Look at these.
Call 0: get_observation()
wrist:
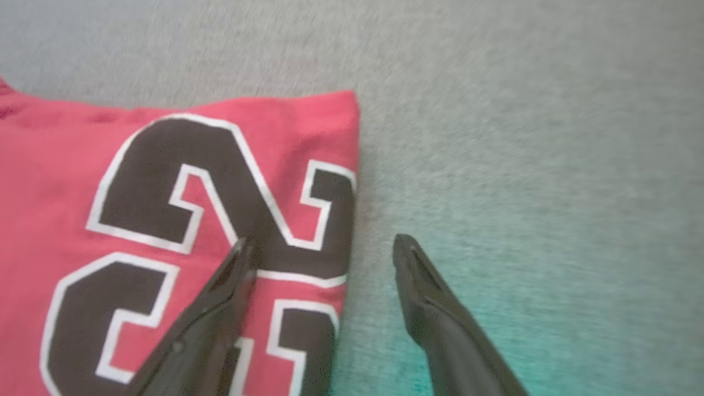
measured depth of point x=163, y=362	6.1 cm.
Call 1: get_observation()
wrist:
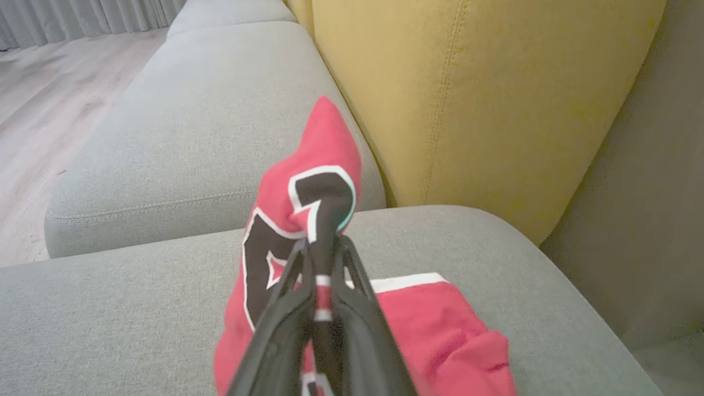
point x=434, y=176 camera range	51.9 cm.
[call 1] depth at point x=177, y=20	153.2 cm.
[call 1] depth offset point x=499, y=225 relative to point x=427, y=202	-12.2 cm.
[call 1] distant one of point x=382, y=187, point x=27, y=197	Point x=27, y=197.
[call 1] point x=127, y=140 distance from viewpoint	56.7 cm.
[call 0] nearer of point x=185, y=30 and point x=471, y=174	Point x=471, y=174.
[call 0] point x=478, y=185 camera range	11.7 cm.
